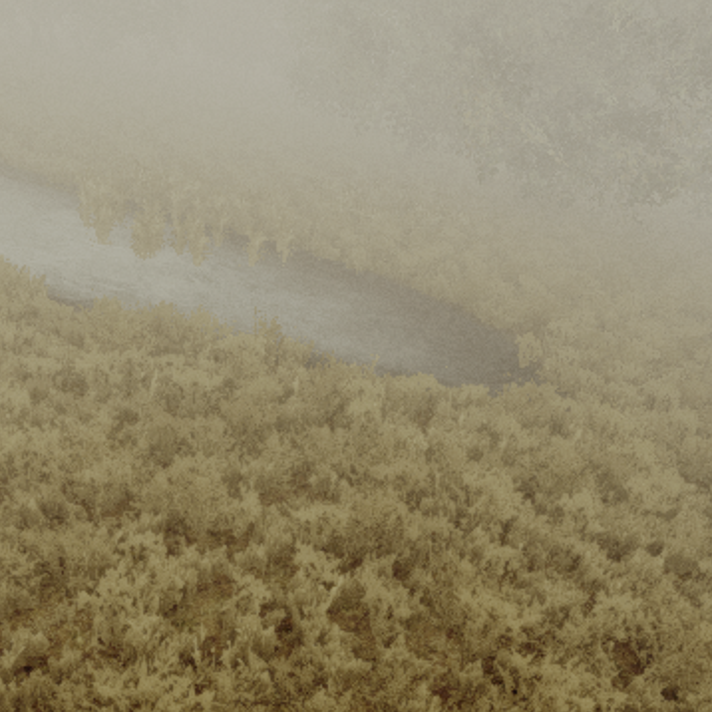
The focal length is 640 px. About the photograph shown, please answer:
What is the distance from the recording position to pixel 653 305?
15079mm

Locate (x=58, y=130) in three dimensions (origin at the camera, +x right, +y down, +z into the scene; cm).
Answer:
(-807, -593, 1821)

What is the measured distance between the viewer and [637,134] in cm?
2156

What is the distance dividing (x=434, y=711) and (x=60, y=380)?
5240mm

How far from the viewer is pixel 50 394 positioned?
6654 mm

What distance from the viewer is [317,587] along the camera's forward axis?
195 inches

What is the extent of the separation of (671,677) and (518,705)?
143 cm

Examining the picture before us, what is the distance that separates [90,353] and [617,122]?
64.4ft

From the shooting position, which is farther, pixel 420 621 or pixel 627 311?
pixel 627 311

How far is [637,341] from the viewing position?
12.3 meters

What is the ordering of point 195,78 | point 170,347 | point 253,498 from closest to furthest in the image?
point 253,498, point 170,347, point 195,78

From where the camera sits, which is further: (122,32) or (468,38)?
(122,32)

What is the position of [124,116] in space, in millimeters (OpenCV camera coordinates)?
(-7401, -7403, 21542)

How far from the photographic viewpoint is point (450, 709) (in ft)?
14.4

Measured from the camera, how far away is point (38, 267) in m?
10.5

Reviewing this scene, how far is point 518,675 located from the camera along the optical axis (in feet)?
14.0

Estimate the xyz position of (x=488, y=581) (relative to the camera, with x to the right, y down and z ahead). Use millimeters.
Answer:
(1117, 1922, 5167)

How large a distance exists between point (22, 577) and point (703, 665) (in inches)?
204

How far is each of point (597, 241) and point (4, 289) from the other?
56.9 ft

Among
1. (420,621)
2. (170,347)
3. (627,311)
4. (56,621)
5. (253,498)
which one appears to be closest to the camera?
(56,621)

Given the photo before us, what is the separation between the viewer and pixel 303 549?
4.98 metres

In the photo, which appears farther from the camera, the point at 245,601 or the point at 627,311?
the point at 627,311
